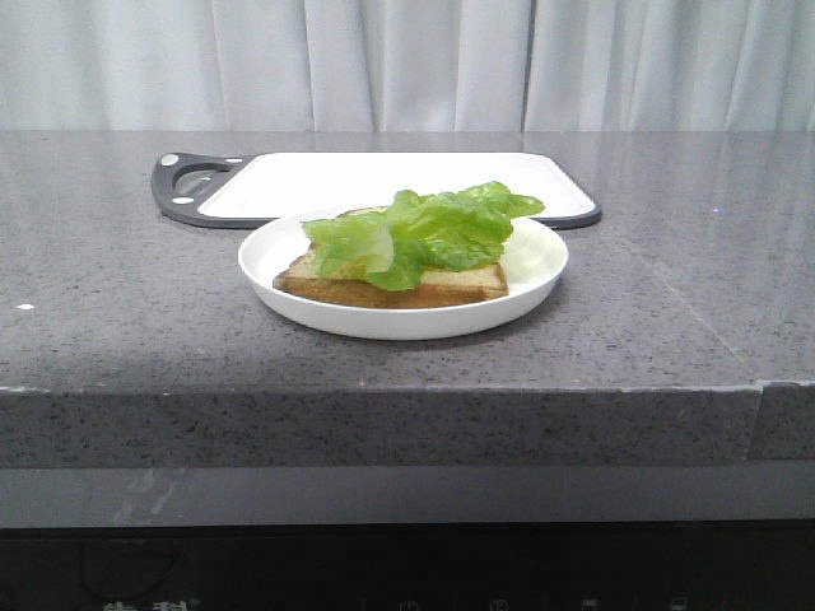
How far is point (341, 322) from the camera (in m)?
0.283
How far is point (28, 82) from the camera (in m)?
0.827
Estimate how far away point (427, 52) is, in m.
0.817
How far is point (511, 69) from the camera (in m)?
0.808
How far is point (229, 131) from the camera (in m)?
0.848
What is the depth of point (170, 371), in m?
0.271
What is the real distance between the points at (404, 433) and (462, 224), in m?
0.121
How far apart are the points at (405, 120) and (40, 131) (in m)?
0.496
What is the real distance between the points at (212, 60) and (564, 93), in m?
0.464
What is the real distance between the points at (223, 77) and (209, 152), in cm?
10.2
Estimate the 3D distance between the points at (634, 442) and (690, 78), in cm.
75.1
